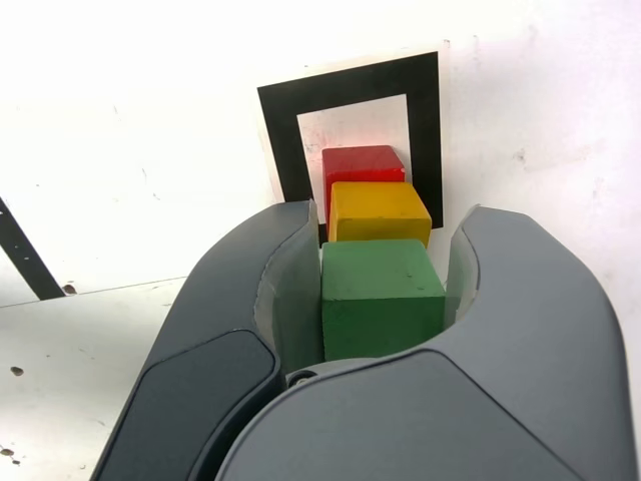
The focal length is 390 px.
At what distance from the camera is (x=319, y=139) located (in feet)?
0.741

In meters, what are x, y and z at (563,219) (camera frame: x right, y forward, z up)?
(0.163, 0.256, 0.014)

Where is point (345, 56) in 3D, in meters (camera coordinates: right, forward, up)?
(0.015, 0.204, 0.097)

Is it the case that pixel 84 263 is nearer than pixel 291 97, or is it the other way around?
pixel 291 97

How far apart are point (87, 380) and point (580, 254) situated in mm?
390

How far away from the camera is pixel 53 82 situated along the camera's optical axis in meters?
0.206

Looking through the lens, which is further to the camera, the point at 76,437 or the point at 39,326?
the point at 76,437

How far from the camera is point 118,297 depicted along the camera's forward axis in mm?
277

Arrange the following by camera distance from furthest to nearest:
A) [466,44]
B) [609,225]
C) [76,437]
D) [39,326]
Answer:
[76,437] > [39,326] > [609,225] > [466,44]

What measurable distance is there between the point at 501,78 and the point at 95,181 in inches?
9.49

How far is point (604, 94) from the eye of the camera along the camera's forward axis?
21.8 cm

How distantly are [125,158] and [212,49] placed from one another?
82 millimetres

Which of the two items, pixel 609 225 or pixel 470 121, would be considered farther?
pixel 609 225

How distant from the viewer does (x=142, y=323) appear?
289 millimetres

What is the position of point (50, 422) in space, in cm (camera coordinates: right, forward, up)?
(-23.7, 34.4, -16.1)

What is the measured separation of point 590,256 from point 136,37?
0.314m

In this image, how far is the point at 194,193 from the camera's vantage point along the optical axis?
24.0cm

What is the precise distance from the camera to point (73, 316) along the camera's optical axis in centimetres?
28.5

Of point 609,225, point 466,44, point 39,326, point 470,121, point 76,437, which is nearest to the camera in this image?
point 466,44

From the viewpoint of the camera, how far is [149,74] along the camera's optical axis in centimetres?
20.6

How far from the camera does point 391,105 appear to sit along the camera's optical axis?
0.217 metres

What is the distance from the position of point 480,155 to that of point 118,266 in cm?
24.4
